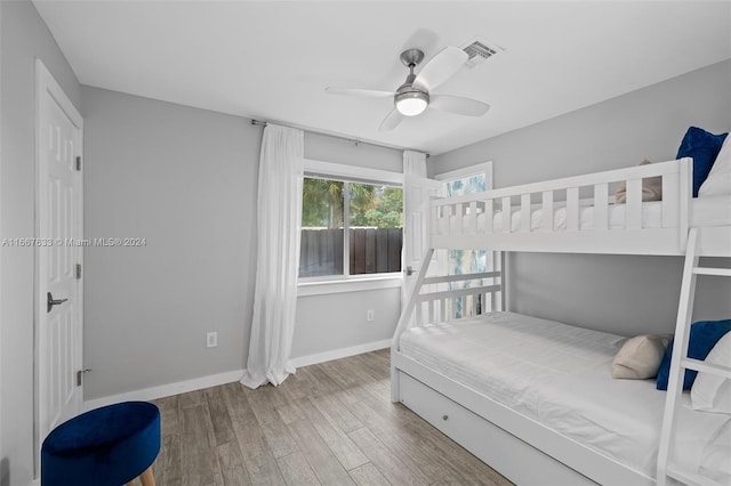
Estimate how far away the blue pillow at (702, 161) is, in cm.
161.3
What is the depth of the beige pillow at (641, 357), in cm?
167.7
